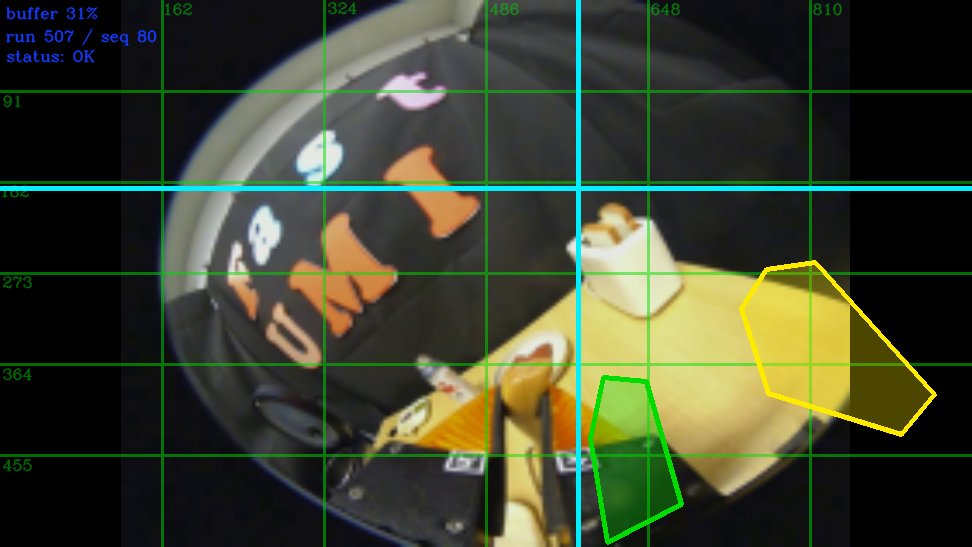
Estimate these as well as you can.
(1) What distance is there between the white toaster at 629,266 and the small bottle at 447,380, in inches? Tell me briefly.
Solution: Just about 17.2 inches.
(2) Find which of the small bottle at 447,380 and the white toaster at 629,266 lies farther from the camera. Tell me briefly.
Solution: The small bottle, it's more distant.
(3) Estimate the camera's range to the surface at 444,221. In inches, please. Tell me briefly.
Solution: Its depth is about 26.4 inches.
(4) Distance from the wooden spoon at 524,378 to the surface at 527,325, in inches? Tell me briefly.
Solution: 25.4 inches or so.
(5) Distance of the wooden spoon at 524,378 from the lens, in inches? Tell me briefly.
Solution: About 4.4 inches from the camera.
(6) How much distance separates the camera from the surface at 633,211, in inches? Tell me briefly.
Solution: It's 26.0 inches away.
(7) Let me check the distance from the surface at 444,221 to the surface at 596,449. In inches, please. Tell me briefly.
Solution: My estimate is 26.6 inches.
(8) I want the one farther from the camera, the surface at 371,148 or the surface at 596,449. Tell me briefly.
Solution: The surface at 371,148 is further away.
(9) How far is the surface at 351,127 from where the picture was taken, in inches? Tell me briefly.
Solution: The depth is 23.4 inches.
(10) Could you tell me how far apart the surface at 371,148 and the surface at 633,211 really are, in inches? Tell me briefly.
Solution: I get 34.4 inches.
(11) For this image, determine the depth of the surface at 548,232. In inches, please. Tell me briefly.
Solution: About 26.7 inches from the camera.
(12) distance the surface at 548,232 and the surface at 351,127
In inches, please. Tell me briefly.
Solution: About 31.3 inches, straight-line.
